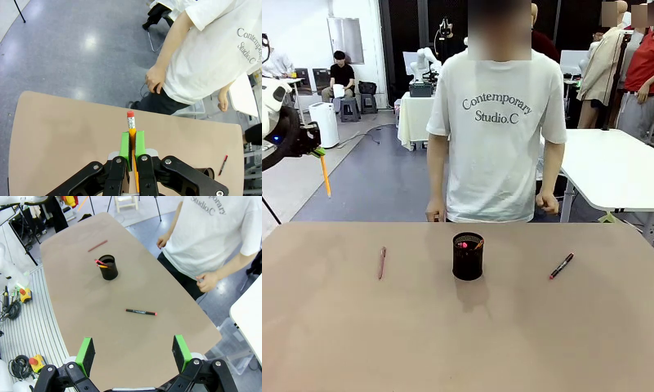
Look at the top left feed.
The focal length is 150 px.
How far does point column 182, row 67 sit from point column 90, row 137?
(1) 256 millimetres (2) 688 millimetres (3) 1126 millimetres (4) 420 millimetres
(4) 420 millimetres
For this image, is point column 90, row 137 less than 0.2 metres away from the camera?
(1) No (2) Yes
(1) No
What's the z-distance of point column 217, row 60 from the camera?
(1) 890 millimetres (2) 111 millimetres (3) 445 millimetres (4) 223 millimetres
(3) 445 millimetres
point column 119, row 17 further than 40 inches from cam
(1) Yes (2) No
(1) Yes
